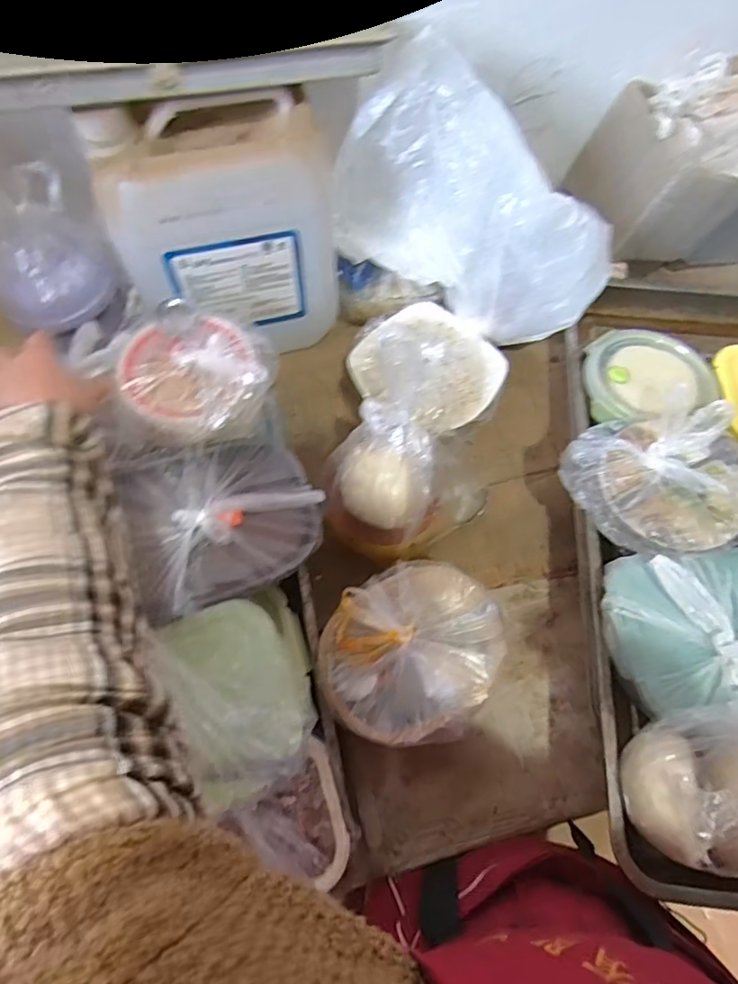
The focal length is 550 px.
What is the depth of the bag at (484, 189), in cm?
60.5
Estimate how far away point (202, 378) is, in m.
0.498
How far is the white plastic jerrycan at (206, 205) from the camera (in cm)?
59.1
